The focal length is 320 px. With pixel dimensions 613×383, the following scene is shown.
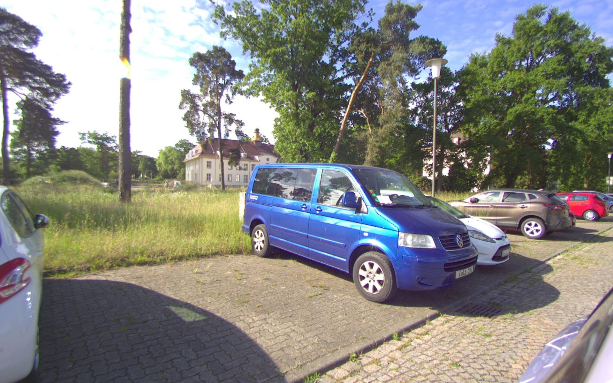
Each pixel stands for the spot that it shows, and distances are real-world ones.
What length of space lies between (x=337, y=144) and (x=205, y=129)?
2352cm

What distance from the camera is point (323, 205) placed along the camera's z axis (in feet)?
17.2

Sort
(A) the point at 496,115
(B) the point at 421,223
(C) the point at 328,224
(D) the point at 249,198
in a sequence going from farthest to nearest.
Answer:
(A) the point at 496,115 > (D) the point at 249,198 > (C) the point at 328,224 > (B) the point at 421,223

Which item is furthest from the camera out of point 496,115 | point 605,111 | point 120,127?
point 496,115

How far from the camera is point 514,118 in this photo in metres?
44.2

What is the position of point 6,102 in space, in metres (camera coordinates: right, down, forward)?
(-31.64, -8.79, 33.93)

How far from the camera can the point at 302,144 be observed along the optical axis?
125ft

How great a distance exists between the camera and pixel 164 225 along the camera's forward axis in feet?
24.6

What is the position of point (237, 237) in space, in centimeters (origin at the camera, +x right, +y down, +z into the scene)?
(-146, 108, 712)

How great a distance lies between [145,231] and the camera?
6.72 meters

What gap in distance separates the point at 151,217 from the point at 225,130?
145ft

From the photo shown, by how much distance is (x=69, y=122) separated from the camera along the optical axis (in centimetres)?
3824

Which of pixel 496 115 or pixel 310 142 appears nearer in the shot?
pixel 310 142

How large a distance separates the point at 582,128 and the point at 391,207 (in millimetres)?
48879

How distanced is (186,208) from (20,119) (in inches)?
1587

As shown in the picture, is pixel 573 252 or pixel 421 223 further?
pixel 573 252

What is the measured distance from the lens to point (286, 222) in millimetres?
5929

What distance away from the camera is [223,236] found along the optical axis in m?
7.42

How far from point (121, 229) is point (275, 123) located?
32.1 m

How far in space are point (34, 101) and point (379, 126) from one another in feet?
133

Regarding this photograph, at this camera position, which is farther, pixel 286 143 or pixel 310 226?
pixel 286 143

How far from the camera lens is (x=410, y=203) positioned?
4765 mm

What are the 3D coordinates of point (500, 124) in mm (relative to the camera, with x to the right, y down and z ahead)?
(30842, -9508, 49448)
